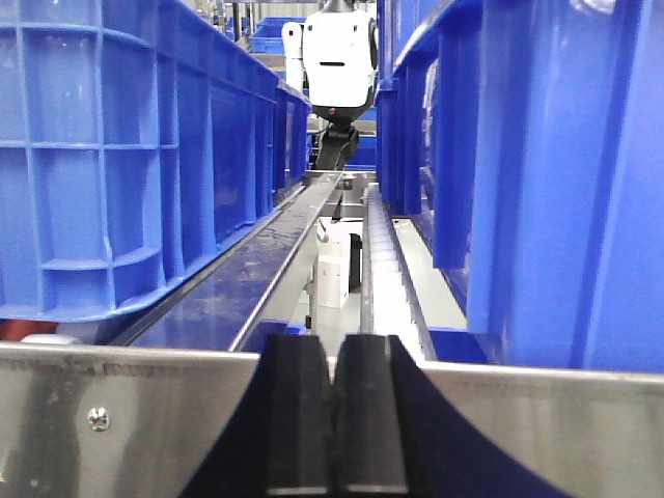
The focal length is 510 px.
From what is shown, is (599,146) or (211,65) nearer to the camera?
(599,146)

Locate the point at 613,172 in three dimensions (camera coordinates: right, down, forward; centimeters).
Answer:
(9.6, -2.0, 17.8)

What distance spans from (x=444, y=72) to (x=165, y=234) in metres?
0.182

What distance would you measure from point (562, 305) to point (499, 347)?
0.096 feet

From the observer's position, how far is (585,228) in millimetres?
187

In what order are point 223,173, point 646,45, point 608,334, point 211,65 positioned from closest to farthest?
point 646,45
point 608,334
point 211,65
point 223,173

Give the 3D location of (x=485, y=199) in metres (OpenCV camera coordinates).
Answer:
(0.065, -0.014, 0.222)

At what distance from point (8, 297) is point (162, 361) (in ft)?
0.328

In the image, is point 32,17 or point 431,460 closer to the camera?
point 431,460

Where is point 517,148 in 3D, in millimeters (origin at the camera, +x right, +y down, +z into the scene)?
(69, -31, 194)

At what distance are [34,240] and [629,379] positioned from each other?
239 mm

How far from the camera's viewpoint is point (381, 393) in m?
0.090

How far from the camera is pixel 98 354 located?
18.3 cm

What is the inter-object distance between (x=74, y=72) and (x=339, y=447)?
0.204 m

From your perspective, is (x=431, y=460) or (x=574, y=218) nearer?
(x=431, y=460)

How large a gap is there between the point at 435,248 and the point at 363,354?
0.803ft

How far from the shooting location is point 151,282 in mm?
267

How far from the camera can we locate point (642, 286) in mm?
190

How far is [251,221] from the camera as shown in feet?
1.628

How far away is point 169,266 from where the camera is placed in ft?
0.930

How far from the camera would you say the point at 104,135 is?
0.758ft

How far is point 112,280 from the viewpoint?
23.9 cm

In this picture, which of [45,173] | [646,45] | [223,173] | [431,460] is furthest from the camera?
[223,173]
